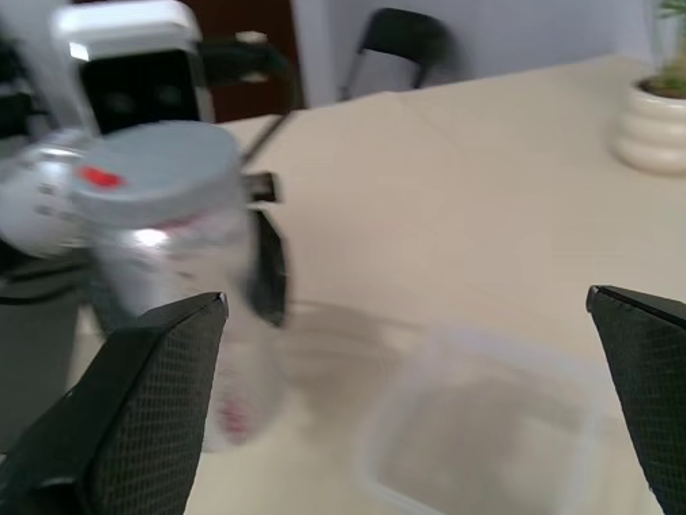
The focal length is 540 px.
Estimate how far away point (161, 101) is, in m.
0.20
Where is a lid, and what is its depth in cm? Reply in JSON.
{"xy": [139, 188], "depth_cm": 15.7}
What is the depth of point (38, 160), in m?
0.27
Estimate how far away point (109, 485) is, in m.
0.06
